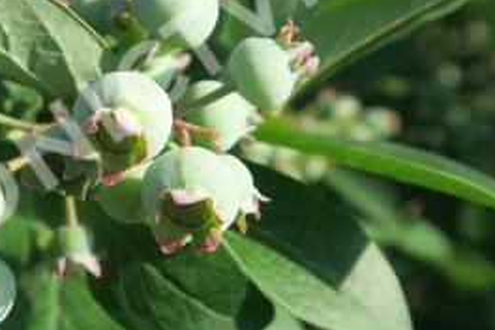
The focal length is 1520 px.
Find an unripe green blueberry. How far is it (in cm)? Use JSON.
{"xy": [124, 120], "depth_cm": 16.4}
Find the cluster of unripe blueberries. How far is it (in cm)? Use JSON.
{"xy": [60, 154], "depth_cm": 17.9}
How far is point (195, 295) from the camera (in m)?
0.19
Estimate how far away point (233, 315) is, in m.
0.19
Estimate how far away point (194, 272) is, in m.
0.19
